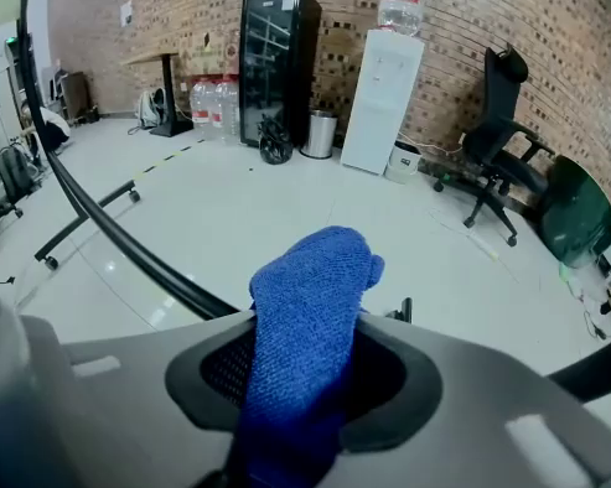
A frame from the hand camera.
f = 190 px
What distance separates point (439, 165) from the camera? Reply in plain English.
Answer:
Point (439, 165) lies at roughly 1201 millimeters from the camera.
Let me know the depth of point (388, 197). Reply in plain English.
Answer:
Relative to the camera, point (388, 197) sits at a depth of 948 millimeters.
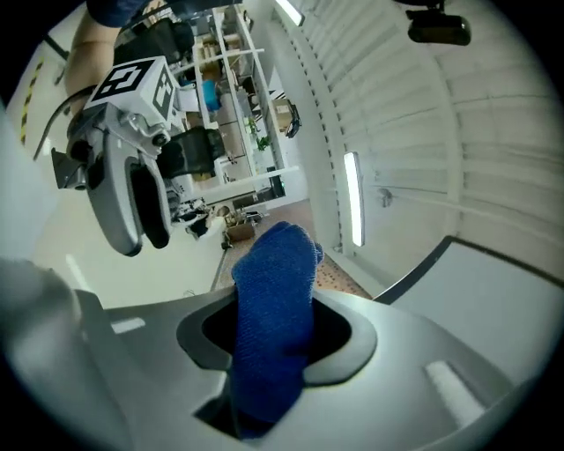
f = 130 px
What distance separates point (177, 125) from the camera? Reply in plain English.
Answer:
Point (177, 125) lies at roughly 1038 millimeters from the camera.
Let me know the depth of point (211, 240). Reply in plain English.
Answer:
Relative to the camera, point (211, 240) sits at a depth of 3084 millimeters.
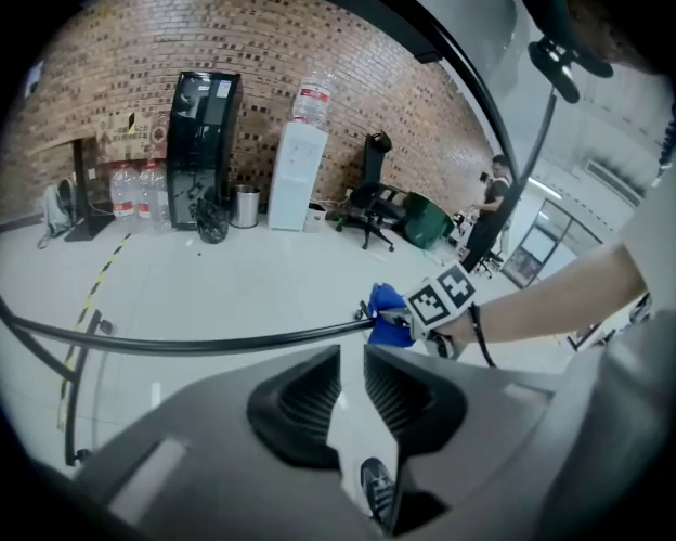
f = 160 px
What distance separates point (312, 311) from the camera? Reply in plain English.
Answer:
Point (312, 311) lies at roughly 778 millimeters from the camera.
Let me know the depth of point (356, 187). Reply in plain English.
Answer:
Relative to the camera, point (356, 187) sits at a depth of 1396 millimeters.
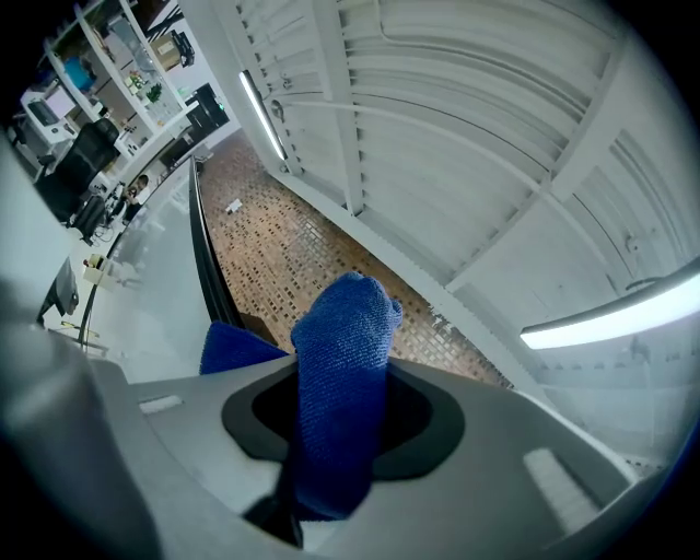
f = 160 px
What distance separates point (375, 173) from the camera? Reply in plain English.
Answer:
Point (375, 173) lies at roughly 1391 millimeters from the camera.
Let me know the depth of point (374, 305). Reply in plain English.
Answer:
Relative to the camera, point (374, 305) sits at a depth of 111 millimeters.
